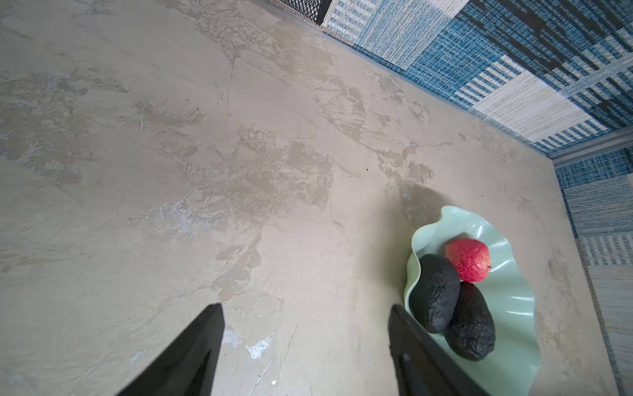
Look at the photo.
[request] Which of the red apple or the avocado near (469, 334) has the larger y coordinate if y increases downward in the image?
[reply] The avocado
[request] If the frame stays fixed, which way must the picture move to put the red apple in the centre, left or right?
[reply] Left
